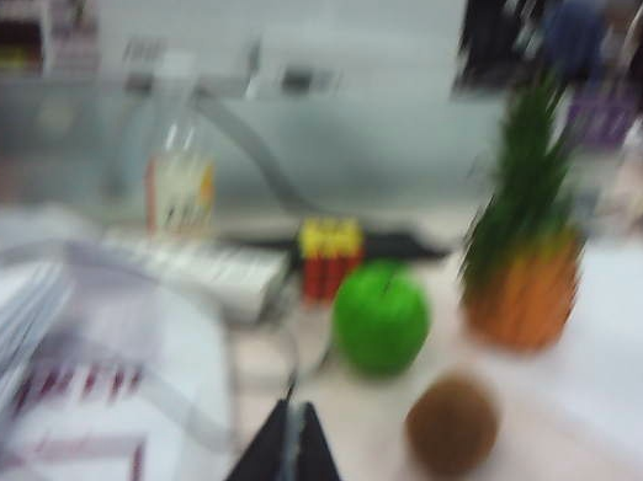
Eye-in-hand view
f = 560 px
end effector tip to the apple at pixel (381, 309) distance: 12.9 inches
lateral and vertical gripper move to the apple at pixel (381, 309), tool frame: right by 1.2 inches; down by 8.0 inches
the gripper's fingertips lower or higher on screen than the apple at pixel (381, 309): lower
